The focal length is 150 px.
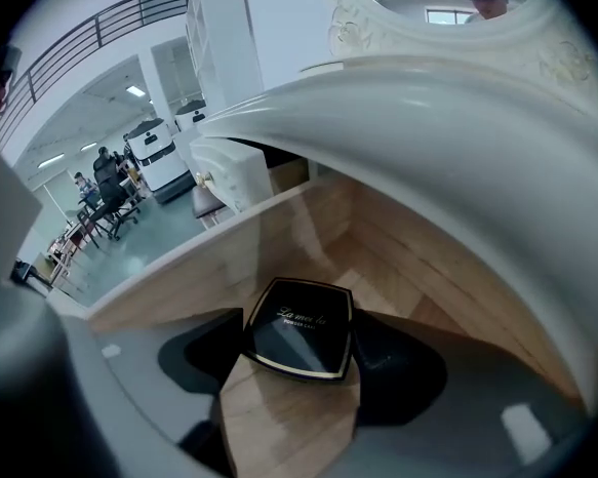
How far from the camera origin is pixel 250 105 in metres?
0.080

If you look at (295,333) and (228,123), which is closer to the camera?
(295,333)

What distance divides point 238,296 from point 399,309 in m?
0.139

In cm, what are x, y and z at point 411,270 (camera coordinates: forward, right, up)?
(11.6, 9.8, -2.7)

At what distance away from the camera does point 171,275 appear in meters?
0.080

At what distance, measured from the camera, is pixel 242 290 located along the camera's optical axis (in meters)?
0.127

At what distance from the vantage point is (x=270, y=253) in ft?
0.403

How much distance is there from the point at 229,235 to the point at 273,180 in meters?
0.077

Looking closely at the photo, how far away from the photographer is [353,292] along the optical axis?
126 millimetres

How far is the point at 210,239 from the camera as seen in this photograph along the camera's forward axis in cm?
8.7

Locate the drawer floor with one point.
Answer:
(287,420)

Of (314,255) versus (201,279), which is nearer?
(201,279)

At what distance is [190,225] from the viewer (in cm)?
133.7

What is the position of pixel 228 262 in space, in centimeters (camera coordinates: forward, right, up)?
(10.3, -5.0, -1.6)

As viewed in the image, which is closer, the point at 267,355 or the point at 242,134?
the point at 267,355

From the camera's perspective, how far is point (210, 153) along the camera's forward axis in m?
0.172

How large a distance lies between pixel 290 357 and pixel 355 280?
8.5 centimetres

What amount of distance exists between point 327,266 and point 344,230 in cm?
4.7

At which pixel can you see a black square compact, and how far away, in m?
[301,326], 0.091 m
